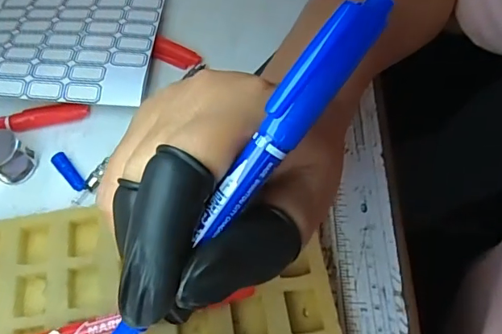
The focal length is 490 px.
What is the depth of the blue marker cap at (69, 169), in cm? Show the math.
Edge pixels: (55, 153), (83, 190)
Actual size ≈ 2.7 cm
Size in pixels = √((83 - 55)² + (190 - 153)²) = 46 px
Depth = focal length × actual size / size in pixels = 490 × 2.7 / 46 = 28.8 cm
